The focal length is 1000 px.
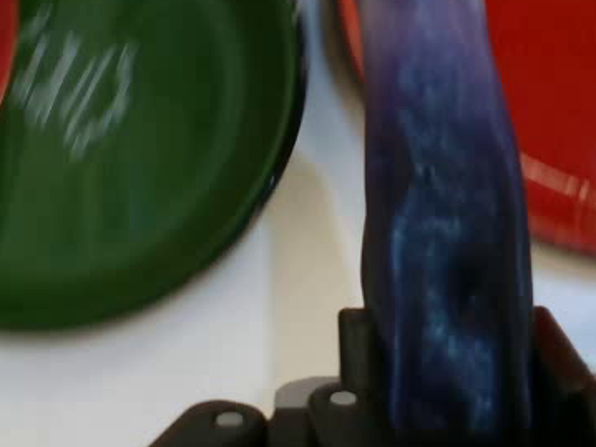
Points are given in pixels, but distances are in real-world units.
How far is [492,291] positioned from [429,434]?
0.073 feet

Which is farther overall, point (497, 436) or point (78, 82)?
point (78, 82)

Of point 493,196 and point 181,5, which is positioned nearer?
point 493,196

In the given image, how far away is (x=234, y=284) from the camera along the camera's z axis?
407 millimetres

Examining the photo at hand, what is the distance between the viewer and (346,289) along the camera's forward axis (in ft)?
1.33

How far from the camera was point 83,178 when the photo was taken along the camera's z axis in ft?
1.35

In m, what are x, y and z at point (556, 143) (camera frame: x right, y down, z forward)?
(0.103, -0.032, 0.403)

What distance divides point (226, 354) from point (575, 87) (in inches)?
6.97

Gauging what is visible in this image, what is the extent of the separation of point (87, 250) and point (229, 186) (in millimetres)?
64

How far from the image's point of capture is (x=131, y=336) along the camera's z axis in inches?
15.95

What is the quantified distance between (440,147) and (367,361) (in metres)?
0.03

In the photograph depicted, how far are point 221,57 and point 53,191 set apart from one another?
0.09 metres

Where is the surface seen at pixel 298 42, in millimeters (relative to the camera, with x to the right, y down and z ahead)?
(0, -72, 398)

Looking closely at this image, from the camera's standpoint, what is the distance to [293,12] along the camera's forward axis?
1.308ft

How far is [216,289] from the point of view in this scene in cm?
40.7

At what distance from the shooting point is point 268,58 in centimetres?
40.6

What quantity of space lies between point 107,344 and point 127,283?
0.03m

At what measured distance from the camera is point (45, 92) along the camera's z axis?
16.48 inches

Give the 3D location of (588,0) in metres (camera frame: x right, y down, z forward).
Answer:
(0.119, -0.091, 0.415)

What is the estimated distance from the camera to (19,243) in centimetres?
40.7

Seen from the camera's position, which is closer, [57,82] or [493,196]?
[493,196]
